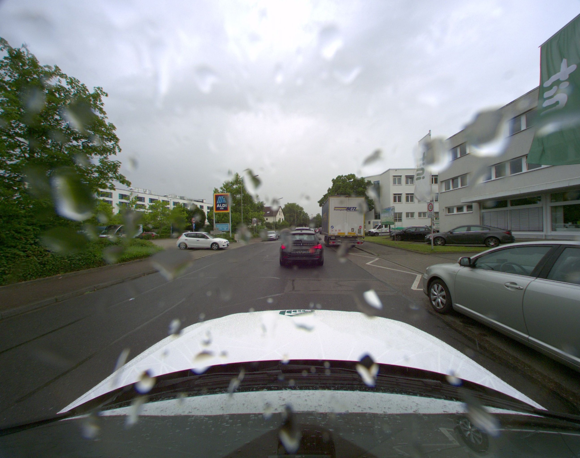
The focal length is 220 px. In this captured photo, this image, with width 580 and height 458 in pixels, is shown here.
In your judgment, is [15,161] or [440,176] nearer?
[15,161]

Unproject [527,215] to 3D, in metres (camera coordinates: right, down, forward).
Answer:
(20.27, -1.09, 18.87)

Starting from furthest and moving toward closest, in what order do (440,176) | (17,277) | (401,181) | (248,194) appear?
(401,181) > (248,194) > (440,176) > (17,277)

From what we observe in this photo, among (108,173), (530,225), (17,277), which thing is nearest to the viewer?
(17,277)

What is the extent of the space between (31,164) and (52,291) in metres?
8.60

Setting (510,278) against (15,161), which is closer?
(510,278)

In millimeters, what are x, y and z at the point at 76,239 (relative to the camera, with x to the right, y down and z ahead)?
(-8832, 484, 8816)

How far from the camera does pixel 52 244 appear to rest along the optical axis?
7655mm

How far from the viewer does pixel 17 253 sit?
6555mm

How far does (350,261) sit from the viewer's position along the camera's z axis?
396 inches

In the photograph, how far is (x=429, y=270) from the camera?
4311 mm

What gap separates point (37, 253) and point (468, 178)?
3426 centimetres

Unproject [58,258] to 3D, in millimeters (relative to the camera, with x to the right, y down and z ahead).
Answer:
(-8324, 1071, 7663)

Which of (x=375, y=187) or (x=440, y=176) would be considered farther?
(x=375, y=187)

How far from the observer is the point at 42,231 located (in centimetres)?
744

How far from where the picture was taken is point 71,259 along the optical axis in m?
8.11

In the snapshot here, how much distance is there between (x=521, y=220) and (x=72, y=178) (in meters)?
31.6

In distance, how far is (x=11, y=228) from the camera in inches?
273

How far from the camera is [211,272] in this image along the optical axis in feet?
26.1

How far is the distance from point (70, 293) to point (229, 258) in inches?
276

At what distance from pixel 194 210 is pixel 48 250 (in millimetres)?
63595

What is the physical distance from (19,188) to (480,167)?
1388 inches

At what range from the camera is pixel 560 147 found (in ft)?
20.2
